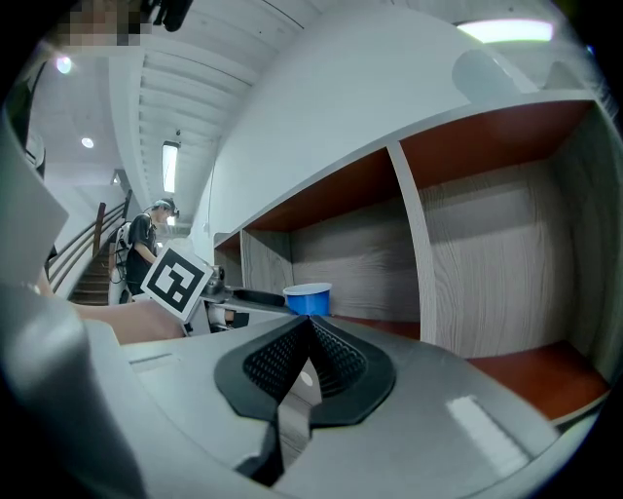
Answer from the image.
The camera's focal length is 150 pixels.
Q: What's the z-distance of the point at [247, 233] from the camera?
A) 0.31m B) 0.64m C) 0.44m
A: A
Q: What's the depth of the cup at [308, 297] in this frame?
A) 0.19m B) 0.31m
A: A
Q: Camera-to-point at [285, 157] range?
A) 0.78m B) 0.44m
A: B
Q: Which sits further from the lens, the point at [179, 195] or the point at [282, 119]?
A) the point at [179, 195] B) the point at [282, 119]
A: A
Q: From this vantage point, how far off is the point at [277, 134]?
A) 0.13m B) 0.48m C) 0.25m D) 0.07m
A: B
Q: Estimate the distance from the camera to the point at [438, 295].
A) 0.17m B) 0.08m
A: A
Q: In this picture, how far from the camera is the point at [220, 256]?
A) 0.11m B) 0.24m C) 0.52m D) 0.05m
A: C
